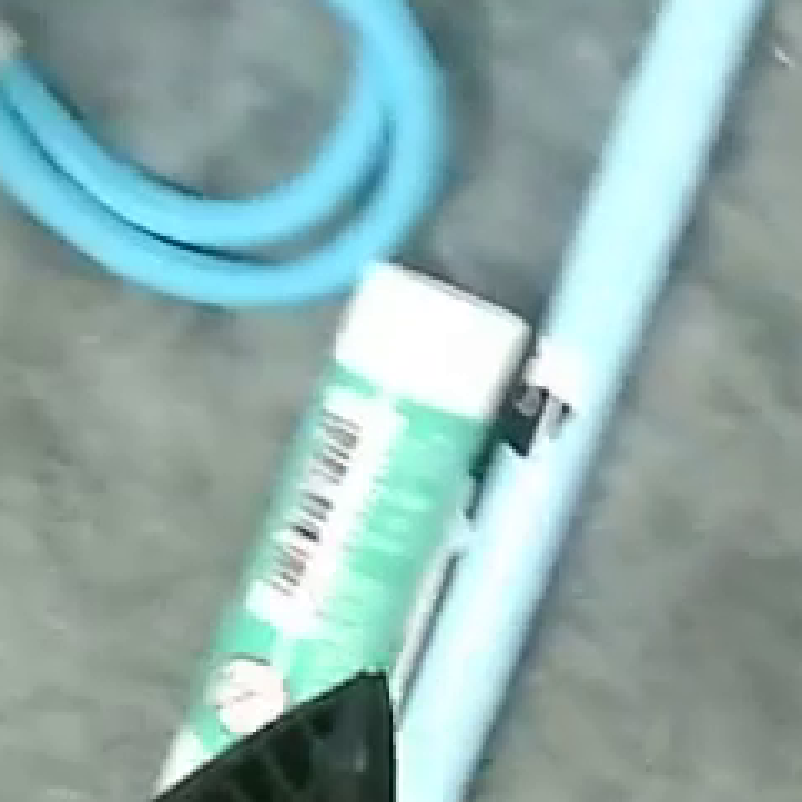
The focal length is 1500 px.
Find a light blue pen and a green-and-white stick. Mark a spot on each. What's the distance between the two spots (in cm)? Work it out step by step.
Light blue pen: pixel (630, 261), depth ≈ 17.4 cm
Green-and-white stick: pixel (341, 547), depth ≈ 17.0 cm
Difference across the image ≈ 4.7 cm
Depth difference = 17.4 − 17.0 = 0.4 cm
Straight-line distance = √(difference across the image² + depth difference²) = √(4.7² + 0.4²) = 4.7 cm
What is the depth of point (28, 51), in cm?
17.3
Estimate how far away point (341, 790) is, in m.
0.117
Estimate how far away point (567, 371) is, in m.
0.175
